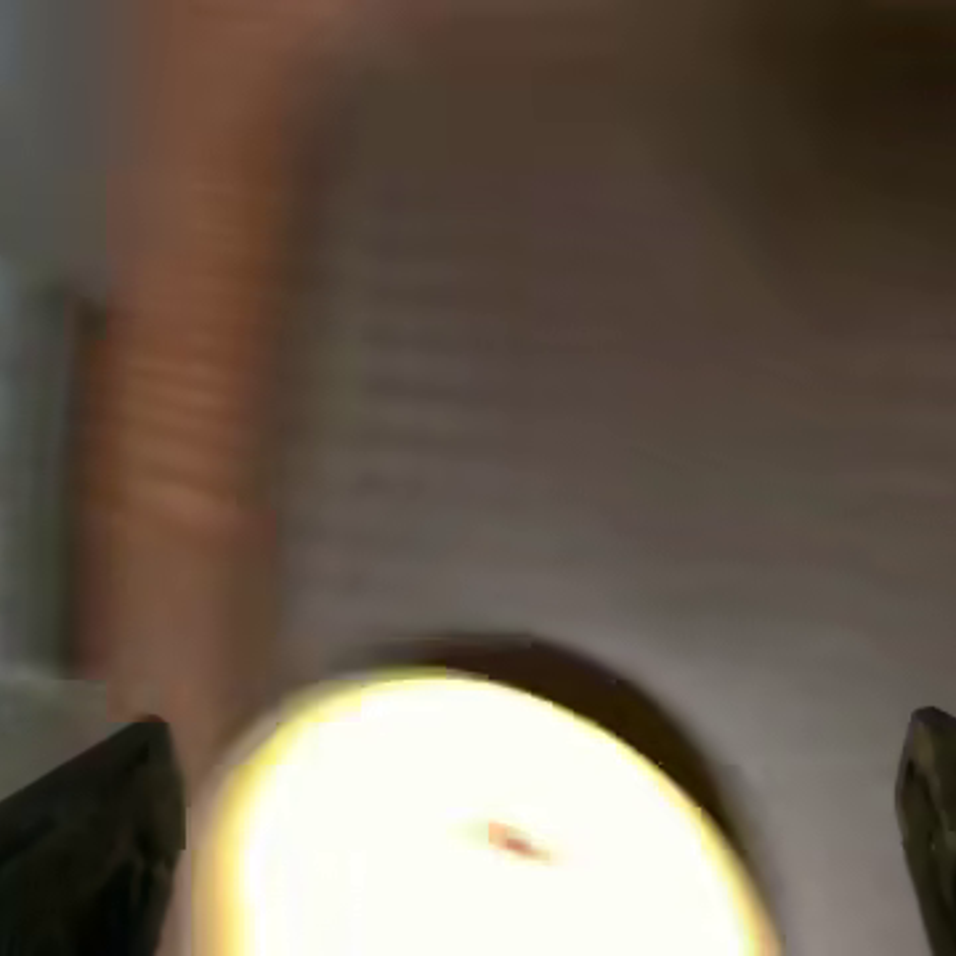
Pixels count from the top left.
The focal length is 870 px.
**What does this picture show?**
A blurry close-up shows a bright, rounded, whitish-yellow object with a small reddish-brown mark on a grayish-brown surface, with dark gripper fingers at the lower left and right edges.

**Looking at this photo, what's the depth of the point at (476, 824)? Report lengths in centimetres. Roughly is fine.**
Roughly 30 cm from the viewpoint.

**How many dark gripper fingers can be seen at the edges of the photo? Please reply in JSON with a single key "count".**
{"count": 2}

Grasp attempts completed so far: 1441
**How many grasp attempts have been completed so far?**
So far, 1441 grasp attempts have been completed.

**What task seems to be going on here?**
The gripper seems to be reaching for or about to grasp a bright, rounded object.

